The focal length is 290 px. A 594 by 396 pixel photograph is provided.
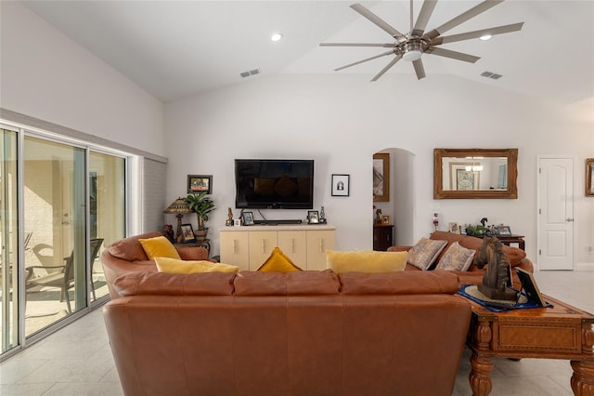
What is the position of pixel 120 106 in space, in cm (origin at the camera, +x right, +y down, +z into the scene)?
(-237, -123, 393)

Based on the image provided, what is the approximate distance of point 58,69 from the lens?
287 cm

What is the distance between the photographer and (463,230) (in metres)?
5.29

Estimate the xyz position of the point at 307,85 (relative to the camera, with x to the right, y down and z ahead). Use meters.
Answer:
(0.19, -2.04, 5.32)

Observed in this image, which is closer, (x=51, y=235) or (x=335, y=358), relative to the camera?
(x=335, y=358)

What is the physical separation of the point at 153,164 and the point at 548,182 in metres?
6.97

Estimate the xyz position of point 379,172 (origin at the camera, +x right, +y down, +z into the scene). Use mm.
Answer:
(1909, -593, 6793)

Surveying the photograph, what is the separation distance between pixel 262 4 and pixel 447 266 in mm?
3419

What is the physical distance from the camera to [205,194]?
5.21 metres

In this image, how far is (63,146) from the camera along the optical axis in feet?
10.3

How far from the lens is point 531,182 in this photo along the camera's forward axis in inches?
210

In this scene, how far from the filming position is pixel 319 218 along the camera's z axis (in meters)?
5.24

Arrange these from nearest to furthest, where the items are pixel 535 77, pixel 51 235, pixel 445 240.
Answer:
1. pixel 51 235
2. pixel 445 240
3. pixel 535 77

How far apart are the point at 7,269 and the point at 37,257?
31 centimetres

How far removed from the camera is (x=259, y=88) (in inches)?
209

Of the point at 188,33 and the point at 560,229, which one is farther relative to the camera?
the point at 560,229

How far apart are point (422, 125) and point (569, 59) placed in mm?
2055

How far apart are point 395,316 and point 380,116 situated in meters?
4.49

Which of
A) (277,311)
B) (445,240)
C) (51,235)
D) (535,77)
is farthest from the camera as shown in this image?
(535,77)

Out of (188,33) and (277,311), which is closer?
(277,311)

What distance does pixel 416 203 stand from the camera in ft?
17.7

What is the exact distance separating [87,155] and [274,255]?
2856 mm

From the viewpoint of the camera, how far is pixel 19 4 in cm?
246
